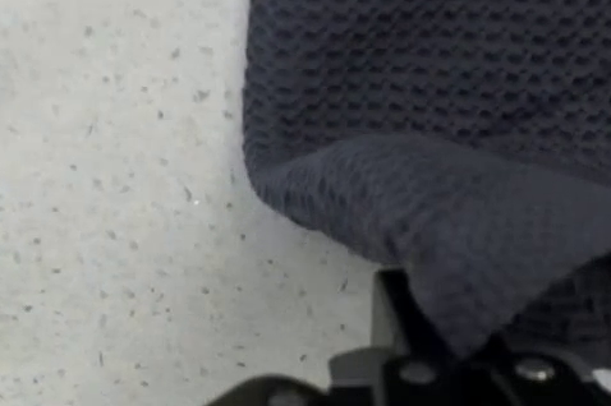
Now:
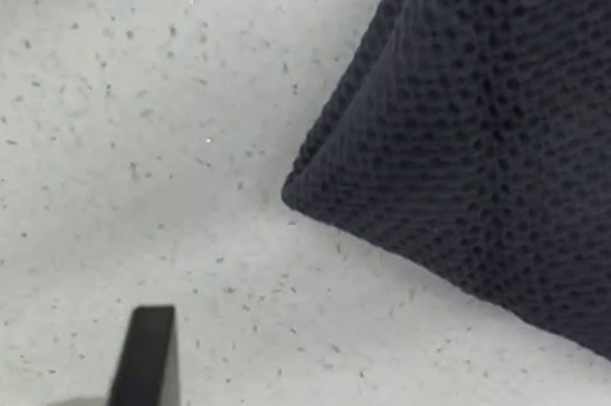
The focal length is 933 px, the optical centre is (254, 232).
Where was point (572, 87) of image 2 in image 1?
out of view
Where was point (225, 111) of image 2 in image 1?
out of view
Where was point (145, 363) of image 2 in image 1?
on the gripper
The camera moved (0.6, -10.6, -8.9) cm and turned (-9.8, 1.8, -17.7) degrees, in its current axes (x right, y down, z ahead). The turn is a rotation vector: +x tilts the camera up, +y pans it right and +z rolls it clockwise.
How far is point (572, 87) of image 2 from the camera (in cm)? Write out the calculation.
Same point in image 1: out of view, so can't triangulate
Depth by eye ≈ 24.5 cm
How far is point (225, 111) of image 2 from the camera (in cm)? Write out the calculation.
Same point in image 1: out of view, so can't triangulate
Depth by eye ≈ 29.9 cm
